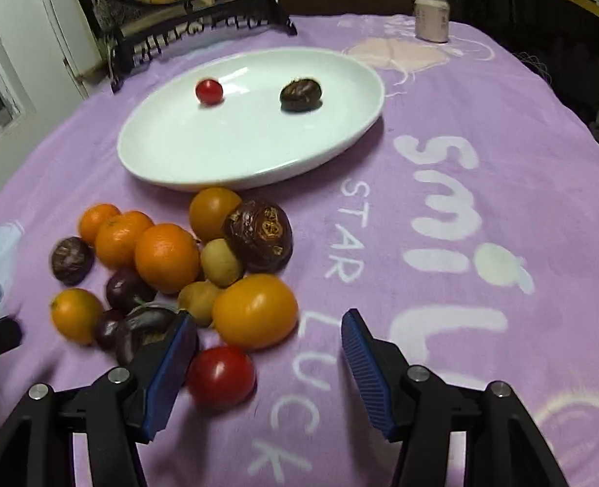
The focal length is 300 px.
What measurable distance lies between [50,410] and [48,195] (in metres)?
0.33

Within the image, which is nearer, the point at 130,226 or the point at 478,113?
the point at 130,226

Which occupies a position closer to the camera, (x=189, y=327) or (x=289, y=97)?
(x=189, y=327)

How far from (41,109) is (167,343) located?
151.8 cm

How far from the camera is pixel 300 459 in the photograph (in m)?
0.11

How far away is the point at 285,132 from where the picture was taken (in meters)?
0.25

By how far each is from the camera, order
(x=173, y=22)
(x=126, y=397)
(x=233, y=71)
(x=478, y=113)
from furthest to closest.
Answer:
1. (x=173, y=22)
2. (x=233, y=71)
3. (x=478, y=113)
4. (x=126, y=397)

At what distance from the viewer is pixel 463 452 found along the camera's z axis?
9.7 centimetres

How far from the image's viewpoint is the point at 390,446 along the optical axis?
0.11 metres

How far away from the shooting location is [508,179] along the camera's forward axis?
19.1 centimetres

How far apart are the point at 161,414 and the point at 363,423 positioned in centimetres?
8.9

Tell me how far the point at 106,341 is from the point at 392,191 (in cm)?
20.3

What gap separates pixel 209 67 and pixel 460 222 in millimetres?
332

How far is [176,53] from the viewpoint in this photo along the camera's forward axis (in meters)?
0.51

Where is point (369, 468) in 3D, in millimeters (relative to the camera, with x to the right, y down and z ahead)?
(33, 98, 101)

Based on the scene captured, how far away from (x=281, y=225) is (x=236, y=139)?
12.8 centimetres

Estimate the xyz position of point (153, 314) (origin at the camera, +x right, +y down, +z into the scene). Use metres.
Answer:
(-0.072, 0.035, 0.133)

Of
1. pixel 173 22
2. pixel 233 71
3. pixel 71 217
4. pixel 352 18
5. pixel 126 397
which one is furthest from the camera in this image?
pixel 352 18

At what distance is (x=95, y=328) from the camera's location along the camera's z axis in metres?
0.14

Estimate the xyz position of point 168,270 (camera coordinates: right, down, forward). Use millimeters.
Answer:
(-69, 14, 149)

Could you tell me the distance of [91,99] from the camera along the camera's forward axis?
1.533 feet

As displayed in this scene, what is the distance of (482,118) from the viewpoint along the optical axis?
0.794 ft

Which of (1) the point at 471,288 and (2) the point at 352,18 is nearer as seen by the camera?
(1) the point at 471,288
